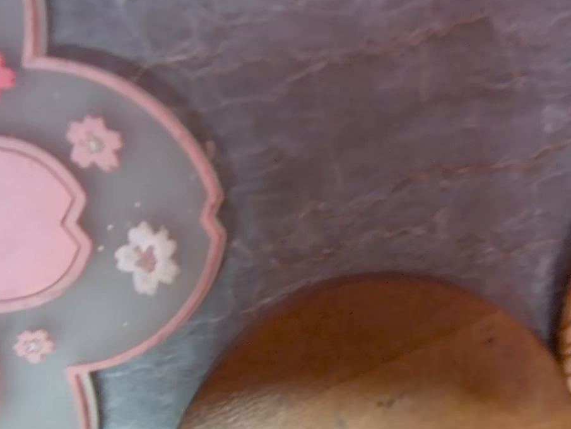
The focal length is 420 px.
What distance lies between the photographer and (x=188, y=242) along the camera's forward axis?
0.11 meters

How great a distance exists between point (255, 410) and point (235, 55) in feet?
0.25

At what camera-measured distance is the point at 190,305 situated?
10.7 cm

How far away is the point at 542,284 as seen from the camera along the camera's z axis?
4.19 inches

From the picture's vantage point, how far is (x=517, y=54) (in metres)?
0.10

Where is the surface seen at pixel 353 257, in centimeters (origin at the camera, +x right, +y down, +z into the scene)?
(1.8, 1.1, 10.8)

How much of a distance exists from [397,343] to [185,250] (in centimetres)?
5.5

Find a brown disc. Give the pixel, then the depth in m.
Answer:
[373,385], 0.098 m

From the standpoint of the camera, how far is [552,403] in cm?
9.7

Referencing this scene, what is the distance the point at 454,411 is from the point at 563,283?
4.6cm

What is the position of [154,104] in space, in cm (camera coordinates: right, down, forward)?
(-2.8, -2.2, 10.5)

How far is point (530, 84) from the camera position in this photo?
0.341 feet

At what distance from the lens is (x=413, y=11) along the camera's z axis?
10.4 cm

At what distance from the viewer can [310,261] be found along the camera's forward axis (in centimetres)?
10.8
